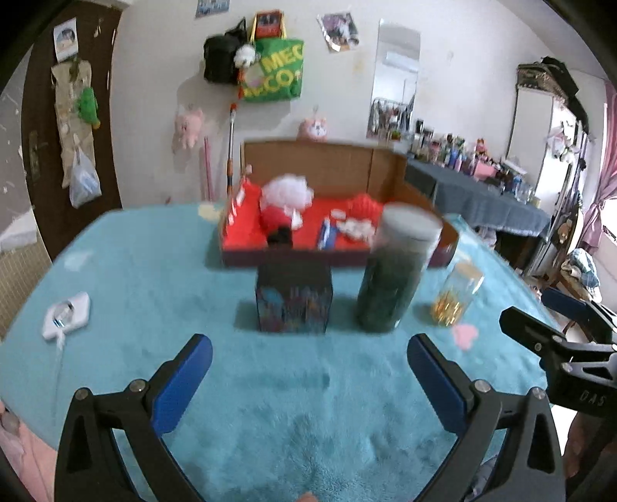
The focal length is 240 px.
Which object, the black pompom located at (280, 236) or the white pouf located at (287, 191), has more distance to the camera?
The white pouf
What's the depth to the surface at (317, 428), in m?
0.162 m
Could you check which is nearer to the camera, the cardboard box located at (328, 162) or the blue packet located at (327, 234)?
The blue packet
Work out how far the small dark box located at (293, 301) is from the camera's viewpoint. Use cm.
21.0 cm
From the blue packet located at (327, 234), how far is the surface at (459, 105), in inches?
66.5 in
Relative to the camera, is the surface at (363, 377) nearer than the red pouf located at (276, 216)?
Yes
